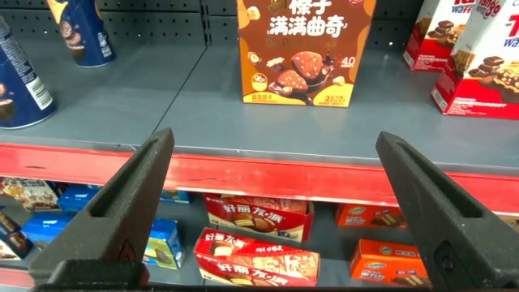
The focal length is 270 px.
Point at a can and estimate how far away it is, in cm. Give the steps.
Position in the image: (76, 13)
Endpoints: (63, 37), (102, 21)
Size in the image = sqrt((102 - 63)^2 + (37 - 21)^2) = 42 px
True size ≈ 6.0 cm
Distance from the camera = focal length * true size / size in the image = 270 * 6.0 / 42 = 38.6 cm
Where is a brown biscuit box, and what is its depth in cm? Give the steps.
Position in the image: (303, 36)
Endpoints: (240, 53), (361, 53)
Size in the image = 361 - 240 = 121 px
True size ≈ 13.2 cm
Distance from the camera = focal length * true size / size in the image = 270 * 13.2 / 121 = 29.5 cm
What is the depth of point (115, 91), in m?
0.371
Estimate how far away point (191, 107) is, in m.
0.339
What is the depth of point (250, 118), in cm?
32.2
